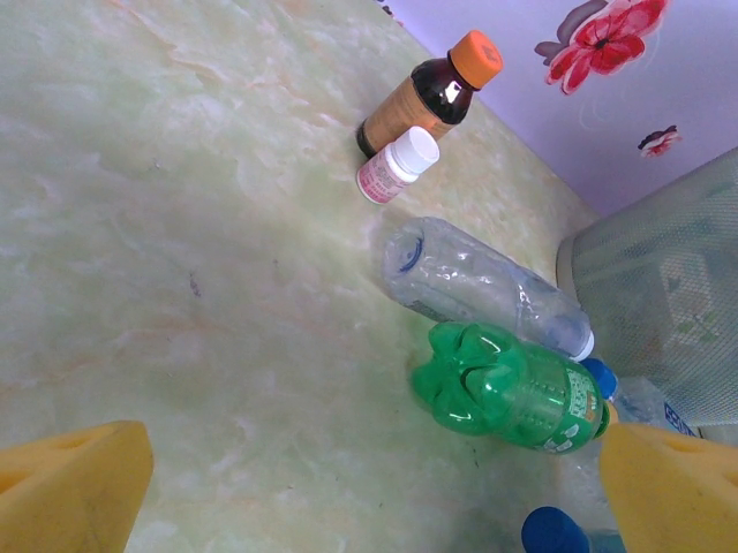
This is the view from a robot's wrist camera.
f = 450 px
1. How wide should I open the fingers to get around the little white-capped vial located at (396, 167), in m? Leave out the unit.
0.027
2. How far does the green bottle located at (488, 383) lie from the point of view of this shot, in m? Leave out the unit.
0.222
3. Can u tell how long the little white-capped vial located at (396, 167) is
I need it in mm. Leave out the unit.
56
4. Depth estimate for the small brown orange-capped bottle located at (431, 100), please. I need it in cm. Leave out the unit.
27.0
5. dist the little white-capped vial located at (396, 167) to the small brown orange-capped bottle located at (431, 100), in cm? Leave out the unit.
4.5
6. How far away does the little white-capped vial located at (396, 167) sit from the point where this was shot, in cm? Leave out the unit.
27.5
